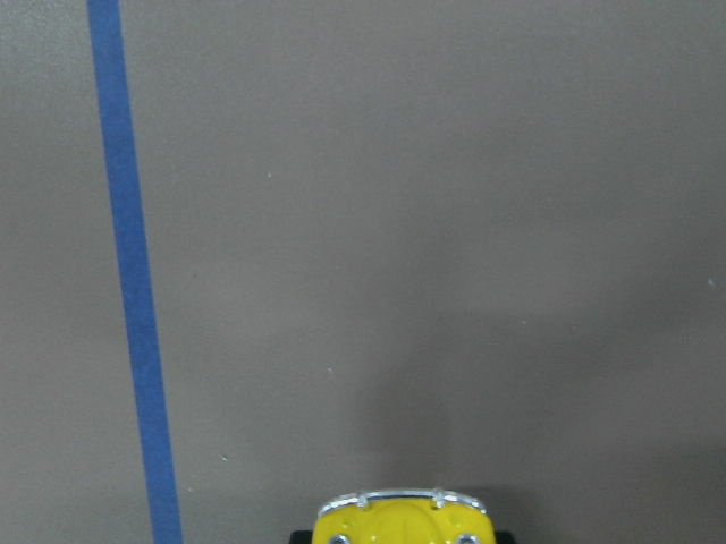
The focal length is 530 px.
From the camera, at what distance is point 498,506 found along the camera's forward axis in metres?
0.179

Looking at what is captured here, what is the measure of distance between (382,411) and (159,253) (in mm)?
91

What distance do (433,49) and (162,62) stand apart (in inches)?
3.39

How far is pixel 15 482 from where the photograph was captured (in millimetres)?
183

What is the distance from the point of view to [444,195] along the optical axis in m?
0.169

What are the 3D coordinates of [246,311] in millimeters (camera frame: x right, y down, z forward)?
(-39, 12, 175)

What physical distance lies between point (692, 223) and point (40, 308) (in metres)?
0.216

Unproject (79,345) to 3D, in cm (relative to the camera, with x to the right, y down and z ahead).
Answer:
(-9.6, 2.4, 17.8)

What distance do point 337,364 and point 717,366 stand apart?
125 millimetres

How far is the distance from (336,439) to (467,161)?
0.102 m

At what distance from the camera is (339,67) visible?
16.6 centimetres

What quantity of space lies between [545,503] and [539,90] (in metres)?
0.137

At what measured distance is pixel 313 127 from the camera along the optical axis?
0.552ft

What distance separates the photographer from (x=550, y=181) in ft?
0.551

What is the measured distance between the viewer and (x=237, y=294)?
6.87 inches

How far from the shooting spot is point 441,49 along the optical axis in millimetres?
165

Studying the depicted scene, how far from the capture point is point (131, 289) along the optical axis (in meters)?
0.175

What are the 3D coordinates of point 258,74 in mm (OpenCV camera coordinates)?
(-33, -64, 167)
